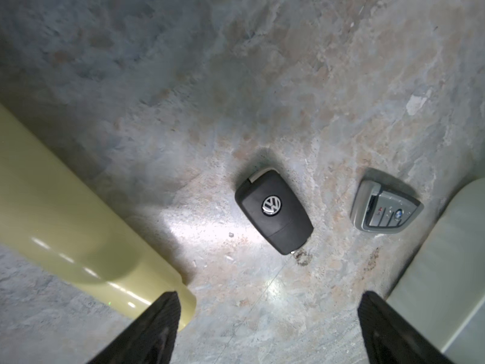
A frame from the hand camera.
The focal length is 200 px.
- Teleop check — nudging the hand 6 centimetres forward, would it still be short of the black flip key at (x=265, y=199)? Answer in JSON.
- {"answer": false}
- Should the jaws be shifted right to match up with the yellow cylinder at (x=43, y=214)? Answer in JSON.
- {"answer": false}
